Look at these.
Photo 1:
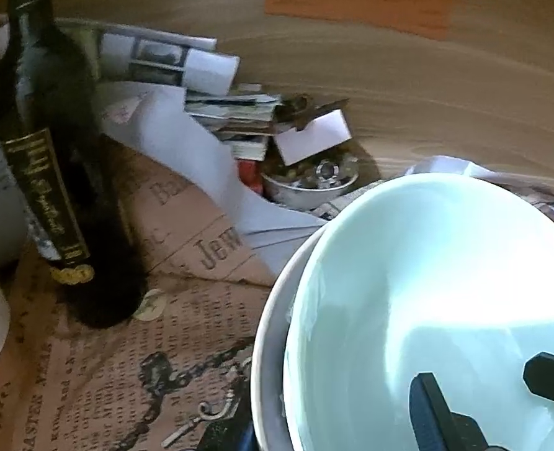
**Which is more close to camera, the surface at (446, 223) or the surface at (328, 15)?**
The surface at (446, 223)

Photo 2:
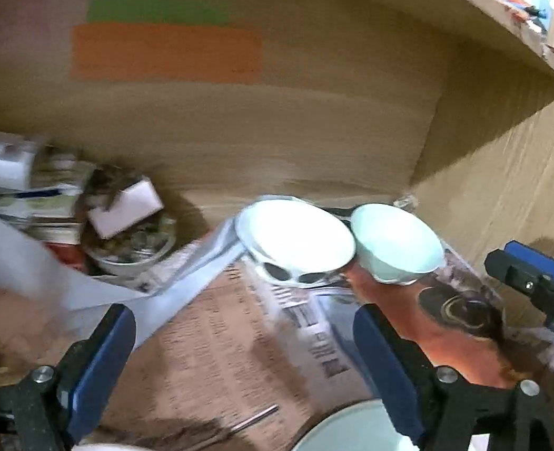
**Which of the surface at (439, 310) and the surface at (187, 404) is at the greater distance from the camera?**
The surface at (439, 310)

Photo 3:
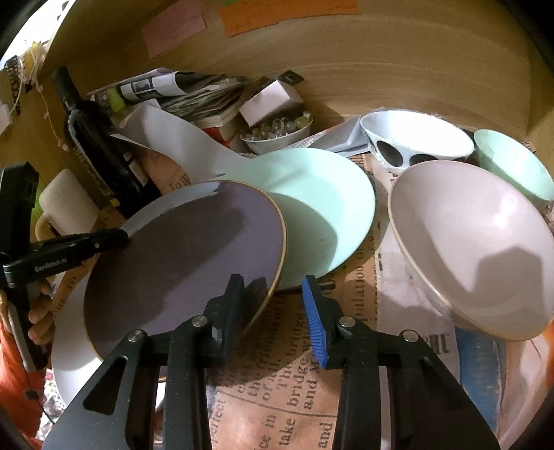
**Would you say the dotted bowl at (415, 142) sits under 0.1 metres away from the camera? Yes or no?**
No

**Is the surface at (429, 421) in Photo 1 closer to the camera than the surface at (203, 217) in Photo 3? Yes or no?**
Yes

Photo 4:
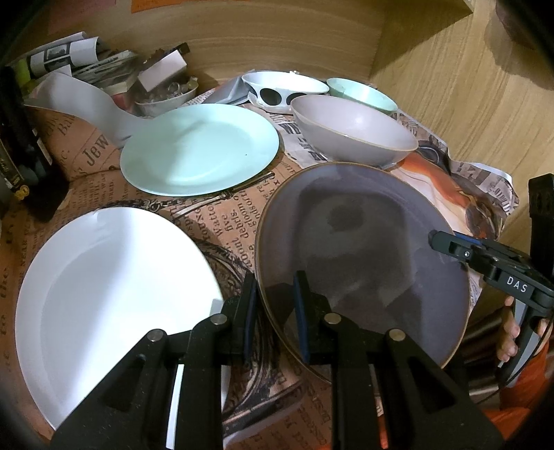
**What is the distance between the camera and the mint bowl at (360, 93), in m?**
About 0.369 metres

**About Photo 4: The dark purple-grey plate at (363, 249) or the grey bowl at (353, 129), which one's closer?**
The dark purple-grey plate

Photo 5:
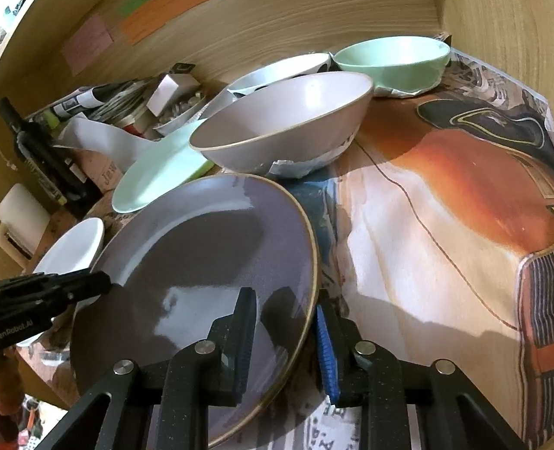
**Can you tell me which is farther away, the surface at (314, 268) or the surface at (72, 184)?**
The surface at (72, 184)

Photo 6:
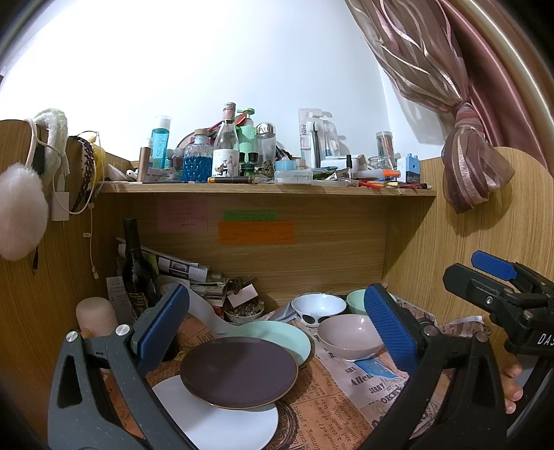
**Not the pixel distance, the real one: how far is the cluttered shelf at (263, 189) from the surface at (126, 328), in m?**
About 0.307 metres

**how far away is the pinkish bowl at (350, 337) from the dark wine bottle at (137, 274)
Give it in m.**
About 0.464 metres

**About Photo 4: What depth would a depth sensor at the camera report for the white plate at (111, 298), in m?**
About 0.113 metres

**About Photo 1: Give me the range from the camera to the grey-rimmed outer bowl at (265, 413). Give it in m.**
About 0.085 metres

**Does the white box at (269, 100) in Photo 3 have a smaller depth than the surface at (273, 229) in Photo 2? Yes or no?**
Yes

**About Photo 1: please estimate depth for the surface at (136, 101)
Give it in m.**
About 0.260 metres

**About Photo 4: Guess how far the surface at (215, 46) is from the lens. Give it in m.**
About 0.269 metres

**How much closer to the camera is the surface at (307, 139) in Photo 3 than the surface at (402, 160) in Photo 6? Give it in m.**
0.233 metres

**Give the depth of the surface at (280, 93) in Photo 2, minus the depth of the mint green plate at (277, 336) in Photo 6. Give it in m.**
-0.077 metres

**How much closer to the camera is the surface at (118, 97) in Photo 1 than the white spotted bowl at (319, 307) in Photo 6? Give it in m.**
0.303 metres

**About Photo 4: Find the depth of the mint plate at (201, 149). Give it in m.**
About 0.226 metres

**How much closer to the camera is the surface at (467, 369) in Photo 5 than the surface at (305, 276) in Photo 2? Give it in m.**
0.267 metres

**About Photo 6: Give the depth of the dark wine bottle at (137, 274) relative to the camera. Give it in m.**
About 0.317 metres

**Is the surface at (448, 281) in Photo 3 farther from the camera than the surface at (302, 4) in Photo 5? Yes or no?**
No

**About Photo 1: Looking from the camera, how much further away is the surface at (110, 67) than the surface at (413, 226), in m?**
About 0.129 metres

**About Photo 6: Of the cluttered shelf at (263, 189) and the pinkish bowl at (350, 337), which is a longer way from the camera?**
The pinkish bowl

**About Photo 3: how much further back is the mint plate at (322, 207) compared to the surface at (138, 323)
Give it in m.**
About 0.070 metres

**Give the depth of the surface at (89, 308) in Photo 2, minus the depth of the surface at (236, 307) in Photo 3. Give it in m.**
0.181 metres

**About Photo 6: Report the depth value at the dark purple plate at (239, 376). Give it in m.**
About 0.282 metres

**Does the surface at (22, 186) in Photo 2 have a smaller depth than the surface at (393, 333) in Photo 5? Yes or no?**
No

